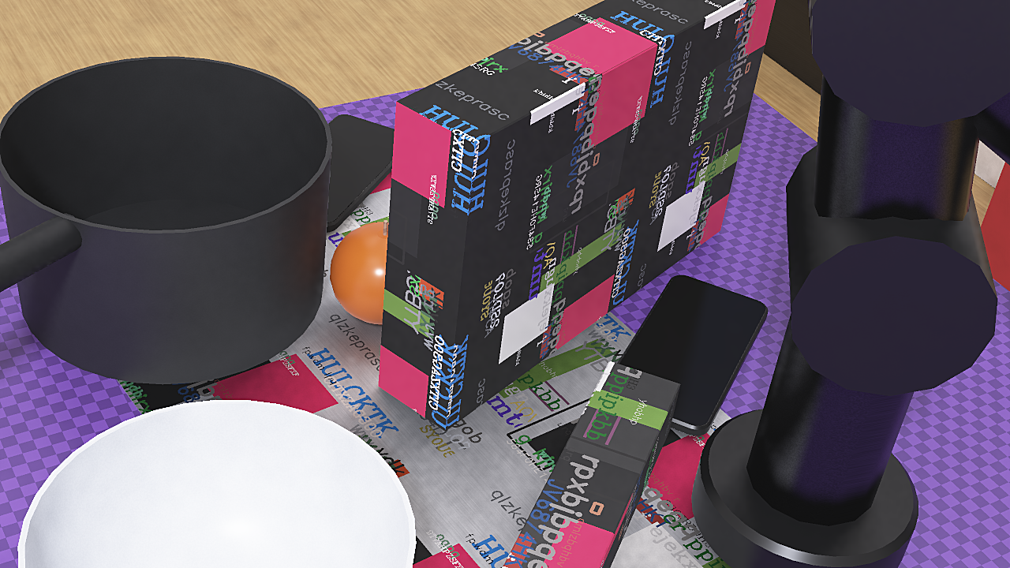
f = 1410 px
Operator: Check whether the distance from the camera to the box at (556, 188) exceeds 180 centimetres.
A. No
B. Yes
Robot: A.
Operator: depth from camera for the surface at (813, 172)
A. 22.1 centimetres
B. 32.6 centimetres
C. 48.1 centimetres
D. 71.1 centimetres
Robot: D.
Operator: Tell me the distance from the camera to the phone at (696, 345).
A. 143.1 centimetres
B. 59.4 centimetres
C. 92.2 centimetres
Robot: C.
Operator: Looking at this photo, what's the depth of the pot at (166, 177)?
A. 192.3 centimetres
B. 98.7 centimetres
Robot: B.
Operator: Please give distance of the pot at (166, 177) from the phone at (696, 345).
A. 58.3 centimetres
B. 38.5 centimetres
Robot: B.
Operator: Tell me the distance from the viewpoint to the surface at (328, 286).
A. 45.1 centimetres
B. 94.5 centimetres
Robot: B.
